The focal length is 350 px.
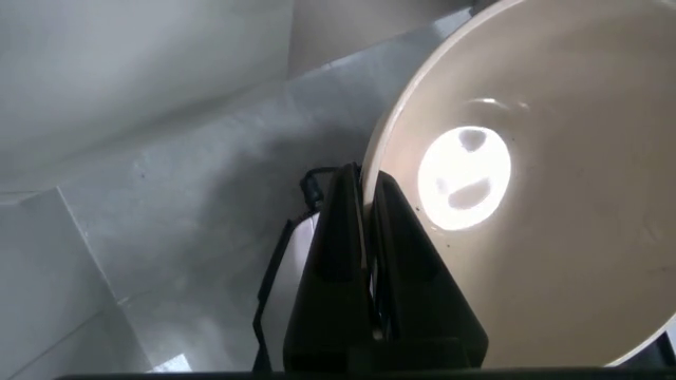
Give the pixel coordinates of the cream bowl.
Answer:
(528,181)

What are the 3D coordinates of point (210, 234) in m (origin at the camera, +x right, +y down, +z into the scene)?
(-0.244, 0.076, 0.661)

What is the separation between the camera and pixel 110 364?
55.3 cm

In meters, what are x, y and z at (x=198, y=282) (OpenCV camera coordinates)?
(-0.271, 0.169, 0.666)

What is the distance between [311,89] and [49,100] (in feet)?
1.51

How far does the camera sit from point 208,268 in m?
0.67

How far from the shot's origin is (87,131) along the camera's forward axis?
0.37 metres

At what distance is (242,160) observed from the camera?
66.0 centimetres

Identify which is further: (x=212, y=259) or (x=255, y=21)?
(x=212, y=259)

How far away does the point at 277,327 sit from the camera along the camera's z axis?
1.544 ft

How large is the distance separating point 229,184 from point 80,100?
14.54 inches

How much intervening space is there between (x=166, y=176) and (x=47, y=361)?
319 mm

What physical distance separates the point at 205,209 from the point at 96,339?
0.27m

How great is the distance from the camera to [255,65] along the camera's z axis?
40.7cm

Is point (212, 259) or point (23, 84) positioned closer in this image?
point (23, 84)

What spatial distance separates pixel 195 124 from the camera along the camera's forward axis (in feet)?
1.82

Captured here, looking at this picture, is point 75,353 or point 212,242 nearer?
point 75,353

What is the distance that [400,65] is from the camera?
713mm
